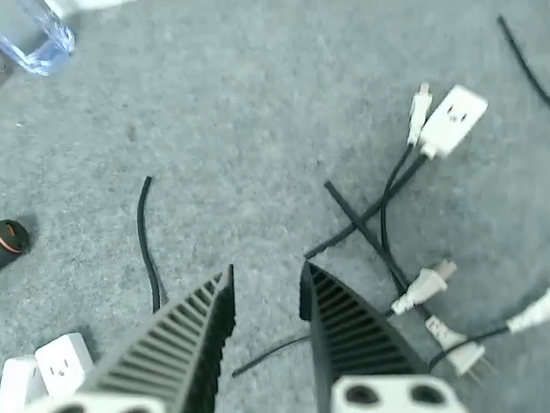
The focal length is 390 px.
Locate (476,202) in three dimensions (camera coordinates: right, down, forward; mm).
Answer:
(157, -3, 310)

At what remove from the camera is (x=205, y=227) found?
33.4 cm

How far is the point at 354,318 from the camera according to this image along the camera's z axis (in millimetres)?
101

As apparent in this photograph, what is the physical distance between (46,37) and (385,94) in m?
0.325

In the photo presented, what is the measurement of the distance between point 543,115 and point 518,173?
2.21 inches

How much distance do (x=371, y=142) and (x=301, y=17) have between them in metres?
0.147

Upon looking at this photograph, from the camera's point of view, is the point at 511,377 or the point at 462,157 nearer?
the point at 511,377

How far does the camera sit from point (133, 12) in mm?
412

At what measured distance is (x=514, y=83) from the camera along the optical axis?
333mm

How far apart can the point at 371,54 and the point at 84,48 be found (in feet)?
0.946

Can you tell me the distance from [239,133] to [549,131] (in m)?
0.255

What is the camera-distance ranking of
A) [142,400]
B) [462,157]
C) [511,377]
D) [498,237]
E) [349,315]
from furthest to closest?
[462,157], [498,237], [511,377], [349,315], [142,400]

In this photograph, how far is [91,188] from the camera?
1.183 ft

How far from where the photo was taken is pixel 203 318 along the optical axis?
9.9 cm

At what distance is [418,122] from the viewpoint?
315 millimetres

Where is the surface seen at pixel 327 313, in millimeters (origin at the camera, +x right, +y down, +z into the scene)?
(14, 28, 104)

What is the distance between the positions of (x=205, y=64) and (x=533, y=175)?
0.300 meters

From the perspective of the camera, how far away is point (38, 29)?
37.0 centimetres

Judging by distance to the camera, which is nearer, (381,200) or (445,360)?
(445,360)

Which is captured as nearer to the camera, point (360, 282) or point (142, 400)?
point (142, 400)

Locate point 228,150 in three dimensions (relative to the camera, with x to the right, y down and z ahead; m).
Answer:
(-0.041, -0.050, 0.352)

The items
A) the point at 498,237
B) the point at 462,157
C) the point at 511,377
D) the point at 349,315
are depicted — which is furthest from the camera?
the point at 462,157

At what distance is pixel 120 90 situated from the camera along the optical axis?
38.7cm
